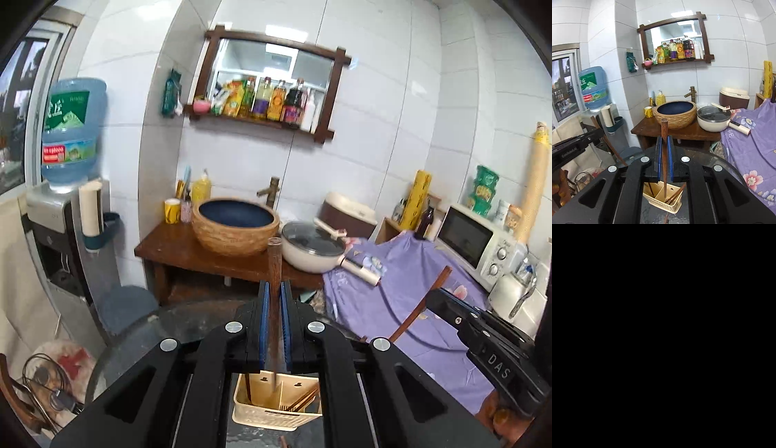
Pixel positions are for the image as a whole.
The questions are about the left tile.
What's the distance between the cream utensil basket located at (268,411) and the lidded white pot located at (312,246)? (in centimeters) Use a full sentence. From the cream utensil basket located at (268,411) to the lidded white pot located at (312,246) it is 64.9 cm.
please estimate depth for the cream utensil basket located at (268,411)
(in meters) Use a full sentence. In camera coordinates, the cream utensil basket located at (268,411) has a depth of 0.228 m.
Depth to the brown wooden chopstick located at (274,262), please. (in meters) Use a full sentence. In this image, the depth of the brown wooden chopstick located at (274,262) is roughly 0.115 m.
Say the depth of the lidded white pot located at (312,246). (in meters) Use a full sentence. Seen from the camera, the lidded white pot located at (312,246) lies at a depth of 0.823 m.
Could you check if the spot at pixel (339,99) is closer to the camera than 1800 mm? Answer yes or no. yes
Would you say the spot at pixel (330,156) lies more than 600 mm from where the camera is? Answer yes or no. yes
